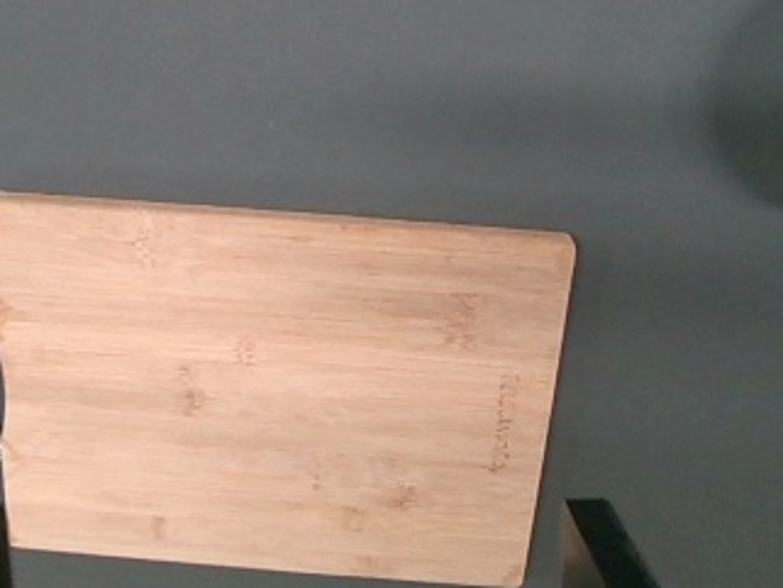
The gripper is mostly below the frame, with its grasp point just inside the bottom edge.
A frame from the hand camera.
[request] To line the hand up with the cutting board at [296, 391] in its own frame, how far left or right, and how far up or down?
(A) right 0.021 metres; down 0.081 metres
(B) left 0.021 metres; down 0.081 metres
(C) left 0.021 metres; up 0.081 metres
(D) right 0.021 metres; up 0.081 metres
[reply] B
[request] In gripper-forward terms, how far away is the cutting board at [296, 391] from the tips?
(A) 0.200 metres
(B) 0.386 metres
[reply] B
